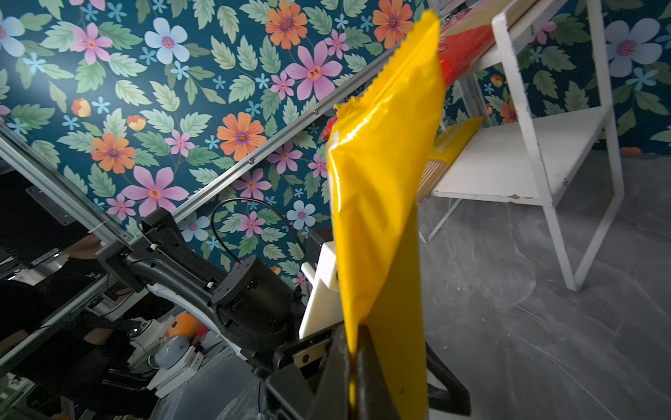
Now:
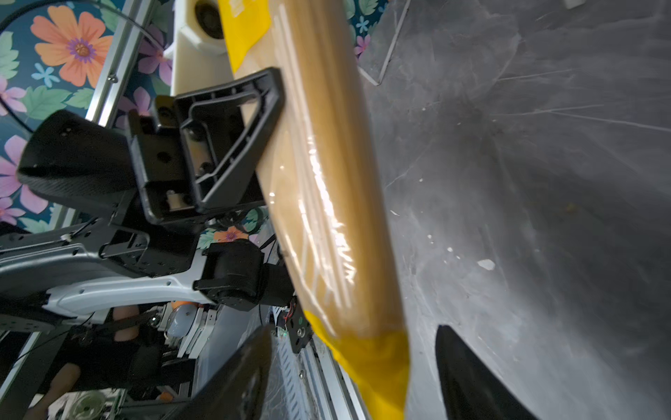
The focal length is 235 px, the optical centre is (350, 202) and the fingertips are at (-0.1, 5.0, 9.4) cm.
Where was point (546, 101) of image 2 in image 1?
[545, 344]
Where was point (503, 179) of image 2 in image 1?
[508, 386]
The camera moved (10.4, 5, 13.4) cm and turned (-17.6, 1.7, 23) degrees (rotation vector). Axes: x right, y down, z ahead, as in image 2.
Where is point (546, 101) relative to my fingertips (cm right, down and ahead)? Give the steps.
In image 1: (545, 344)
Lens distortion: small, but non-square pixels can throw off triangulation
Depth ~ 20.9 cm
Right of the camera ~ 17.4 cm
Down from the camera ~ -8.5 cm
Offset = (right, down, depth) - fingertips = (17.4, -8.5, 20.9) - (-0.1, 5.0, 9.4) = (17.5, -13.5, 11.5) cm
Between the fingers? no
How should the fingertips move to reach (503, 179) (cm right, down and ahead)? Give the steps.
In image 1: (508, 386)
Lens distortion: small, but non-square pixels can throw off triangulation
Depth ~ 21.5 cm
Right of the camera = (x - centre x) * depth / focal length = (503 - 350) * 21.5 / 235 = 14.0 cm
Down from the camera = (y - centre y) * depth / focal length = (179 - 202) * 21.5 / 235 = -2.1 cm
Offset = (right, down, depth) - fingertips = (14.0, -2.1, 21.5) - (-0.1, 5.0, 9.4) = (14.1, -7.1, 12.1) cm
Between the fingers? no
